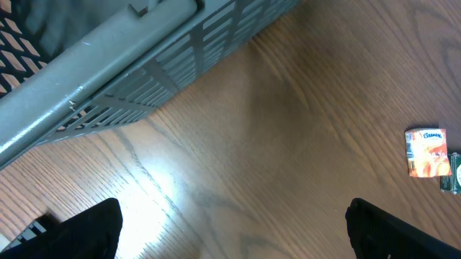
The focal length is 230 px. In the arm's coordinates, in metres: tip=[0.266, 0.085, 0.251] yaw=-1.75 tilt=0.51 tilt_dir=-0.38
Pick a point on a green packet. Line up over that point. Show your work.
Green packet: at (450, 182)
Where the gripper would land: (212, 159)
Error right in the image ≈ 0.379 m
Error up in the image ≈ -0.035 m
Image right, in the arm's axes = (cos(yaw), sin(yaw)) = (cos(-1.75), sin(-1.75)) = (-0.178, -0.984)
Image up, in the arm's axes = (-sin(yaw), cos(yaw)) = (0.984, -0.178)
Move = error right × image right + error up × image up = 0.379 × (-0.178, -0.984) + (-0.035) × (0.984, -0.178) = (-0.102, -0.367) m
Target = tip + move = (0.266, 0.085) + (-0.102, -0.367) = (0.164, -0.282) m
Length of the move = √((-0.102)² + (-0.367)²) = 0.381 m
Lined up before moving (within 0.02 m)? 0.381 ≥ 0.02, so no
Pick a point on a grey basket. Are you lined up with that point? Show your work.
Grey basket: at (122, 67)
Where the gripper would land: (212, 159)
Error right in the image ≈ -0.052 m
Error up in the image ≈ 0.065 m
Image right, in the arm's axes = (cos(yaw), sin(yaw)) = (cos(-1.75), sin(-1.75)) = (-0.178, -0.984)
Image up, in the arm's axes = (-sin(yaw), cos(yaw)) = (0.984, -0.178)
Move = error right × image right + error up × image up = -0.052 × (-0.178, -0.984) + 0.065 × (0.984, -0.178) = (0.073, 0.040) m
Target = tip + move = (0.266, 0.085) + (0.073, 0.040) = (0.339, 0.125) m
Length of the move = √(0.073² + 0.040²) = 0.083 m
Lined up (within 0.02 m)? 0.083 ≥ 0.02, so no
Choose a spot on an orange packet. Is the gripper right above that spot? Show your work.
Orange packet: at (426, 139)
Where the gripper would land: (212, 159)
Error right in the image ≈ 0.326 m
Error up in the image ≈ 0.033 m
Image right, in the arm's axes = (cos(yaw), sin(yaw)) = (cos(-1.75), sin(-1.75)) = (-0.178, -0.984)
Image up, in the arm's axes = (-sin(yaw), cos(yaw)) = (0.984, -0.178)
Move = error right × image right + error up × image up = 0.326 × (-0.178, -0.984) + 0.033 × (0.984, -0.178) = (-0.026, -0.327) m
Target = tip + move = (0.266, 0.085) + (-0.026, -0.327) = (0.240, -0.242) m
Length of the move = √((-0.026)² + (-0.327)²) = 0.328 m
Lined up (within 0.02 m)? 0.328 ≥ 0.02, so no
